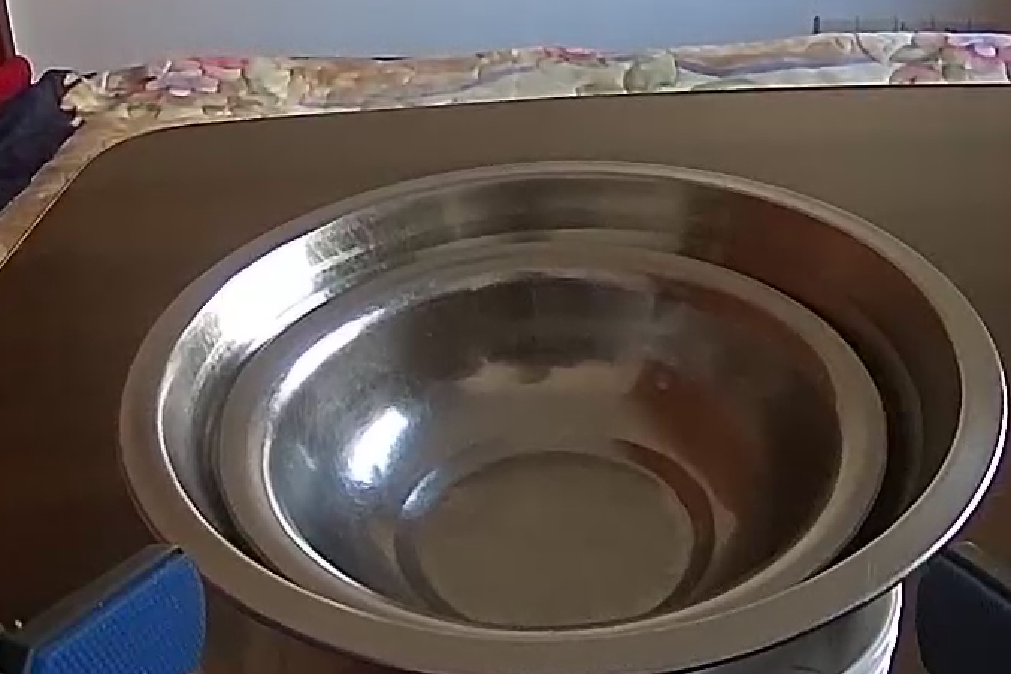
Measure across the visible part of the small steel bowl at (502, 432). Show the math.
Actual size: about 13.0 cm
Edge pixels: (218, 434), (886, 434)
Size in pixels = 886 - 218 = 668 px
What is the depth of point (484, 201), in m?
0.257
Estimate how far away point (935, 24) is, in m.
2.246
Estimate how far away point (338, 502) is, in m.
0.225
